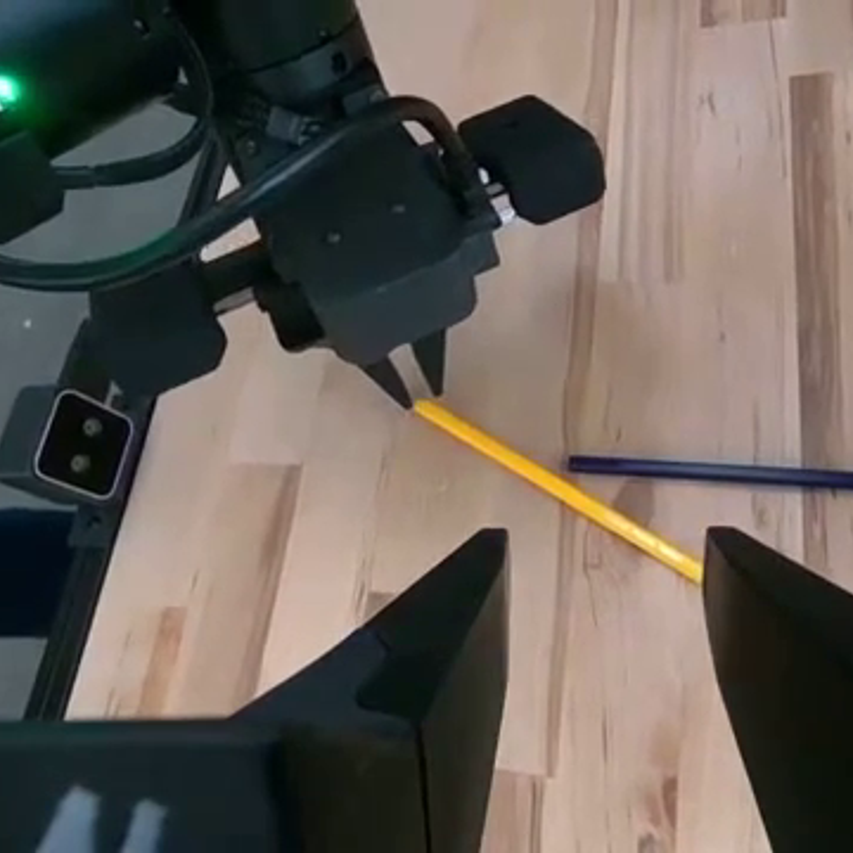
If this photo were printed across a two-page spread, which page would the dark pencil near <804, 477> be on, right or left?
right
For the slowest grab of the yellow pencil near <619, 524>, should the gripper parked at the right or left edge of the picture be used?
left
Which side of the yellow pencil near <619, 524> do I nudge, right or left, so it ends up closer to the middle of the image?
right
